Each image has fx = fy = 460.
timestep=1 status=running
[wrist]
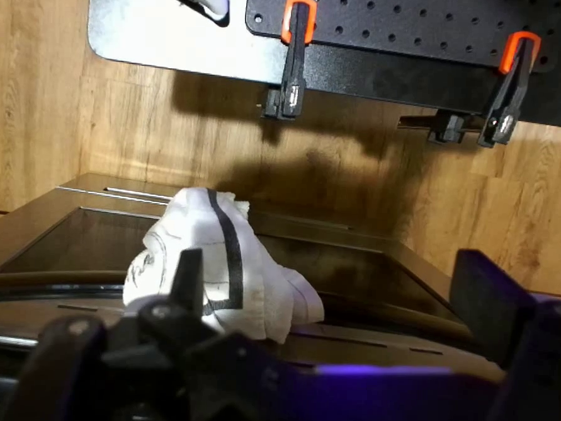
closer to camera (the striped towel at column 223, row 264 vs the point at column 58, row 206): striped towel at column 223, row 264
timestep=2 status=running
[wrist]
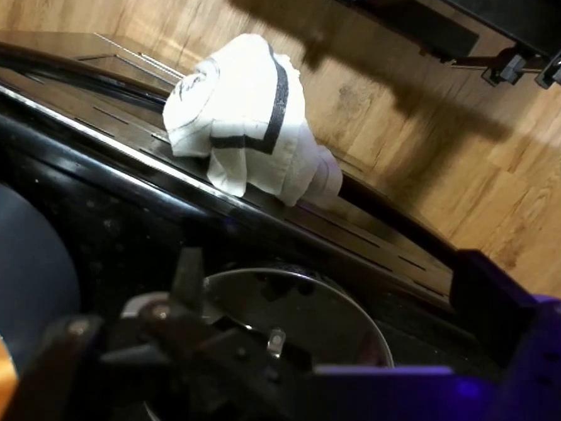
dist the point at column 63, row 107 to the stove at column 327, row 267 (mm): 279
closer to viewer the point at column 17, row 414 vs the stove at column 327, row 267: point at column 17, row 414
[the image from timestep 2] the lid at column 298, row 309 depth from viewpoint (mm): 402
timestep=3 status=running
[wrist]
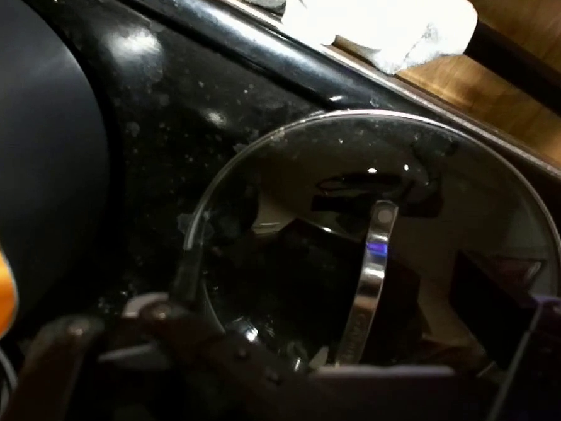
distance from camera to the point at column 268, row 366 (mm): 88
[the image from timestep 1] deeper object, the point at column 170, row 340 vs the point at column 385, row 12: point at column 385, row 12
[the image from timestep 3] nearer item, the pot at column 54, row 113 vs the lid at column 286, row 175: pot
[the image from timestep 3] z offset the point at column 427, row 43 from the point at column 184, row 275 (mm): 203
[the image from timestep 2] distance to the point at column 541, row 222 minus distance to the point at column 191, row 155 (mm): 1033
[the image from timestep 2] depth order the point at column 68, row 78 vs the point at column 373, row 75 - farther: point at column 373, row 75
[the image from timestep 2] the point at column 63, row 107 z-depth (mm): 403
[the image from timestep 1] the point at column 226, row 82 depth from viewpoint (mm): 1202
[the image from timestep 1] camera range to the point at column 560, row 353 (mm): 97
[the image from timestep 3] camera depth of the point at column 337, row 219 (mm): 309
